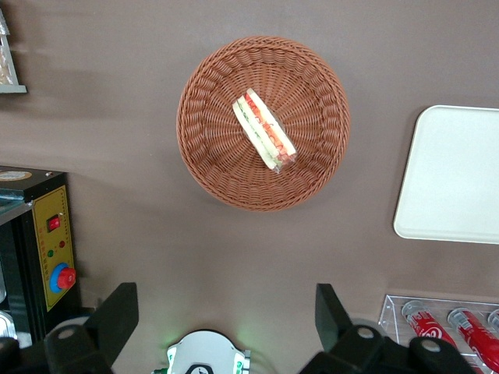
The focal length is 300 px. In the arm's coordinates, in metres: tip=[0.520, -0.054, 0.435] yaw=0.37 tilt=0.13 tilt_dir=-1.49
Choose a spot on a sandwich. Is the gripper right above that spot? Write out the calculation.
Sandwich: at (265, 129)
Going straight down, the gripper lands at: (252, 153)
Gap right in the image ≈ 0.023 m
Gap up in the image ≈ 0.051 m
Image right, in the arm's axes = (cos(yaw), sin(yaw)) = (cos(0.37), sin(0.37)) = (0.932, 0.362)
Image up, in the arm's axes = (-sin(yaw), cos(yaw)) = (-0.362, 0.932)
Move = gap right × image right + gap up × image up = 0.023 × (0.932, 0.362) + 0.051 × (-0.362, 0.932) = (0.003, 0.056) m
Target = tip + move = (0.520, -0.054) + (0.003, 0.056) = (0.523, 0.002) m
Length of the move = √(0.003² + 0.056²) = 0.056 m
Lined up (within 0.02 m)? 0.056 ≥ 0.02, so no
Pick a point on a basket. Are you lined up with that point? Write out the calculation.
Basket: at (211, 102)
Going straight down, the gripper lands at: (252, 153)
Gap right in the image ≈ -0.071 m
Gap up in the image ≈ 0.093 m
Image right, in the arm's axes = (cos(yaw), sin(yaw)) = (cos(0.37), sin(0.37)) = (0.932, 0.362)
Image up, in the arm's axes = (-sin(yaw), cos(yaw)) = (-0.362, 0.932)
Move = gap right × image right + gap up × image up = -0.071 × (0.932, 0.362) + 0.093 × (-0.362, 0.932) = (-0.100, 0.061) m
Target = tip + move = (0.520, -0.054) + (-0.100, 0.061) = (0.420, 0.007) m
Length of the move = √((-0.100)² + 0.061²) = 0.117 m
Lined up (within 0.02 m)? 0.117 ≥ 0.02, so no
